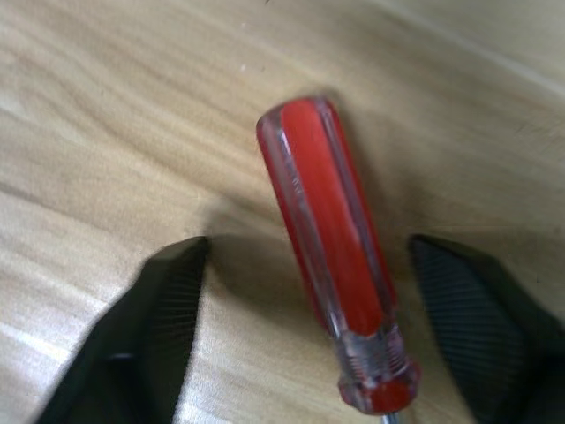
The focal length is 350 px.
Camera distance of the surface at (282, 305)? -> 105 millimeters
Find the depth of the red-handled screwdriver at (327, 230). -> 87 millimeters
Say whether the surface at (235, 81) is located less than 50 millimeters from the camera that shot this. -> nope
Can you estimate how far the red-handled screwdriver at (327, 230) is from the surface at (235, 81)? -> 54 millimeters
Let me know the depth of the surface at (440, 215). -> 106 millimeters
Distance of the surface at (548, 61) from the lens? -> 103 millimeters
